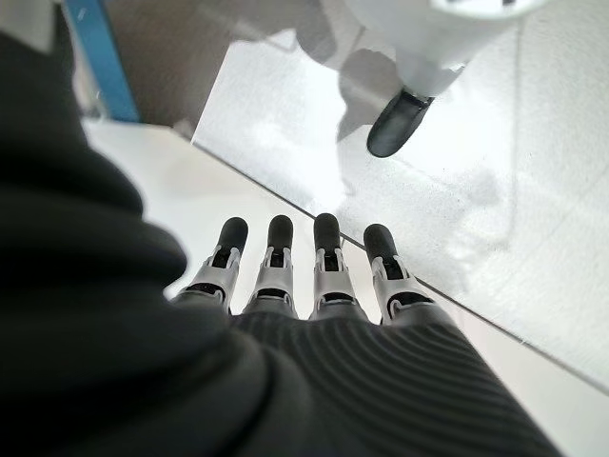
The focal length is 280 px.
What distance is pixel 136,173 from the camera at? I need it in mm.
357 millimetres
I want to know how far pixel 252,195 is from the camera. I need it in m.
0.475 metres
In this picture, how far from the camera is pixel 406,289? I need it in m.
0.098 metres
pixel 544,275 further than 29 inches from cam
nope
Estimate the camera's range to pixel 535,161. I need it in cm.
45.2 centimetres
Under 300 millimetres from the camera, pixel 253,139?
nope
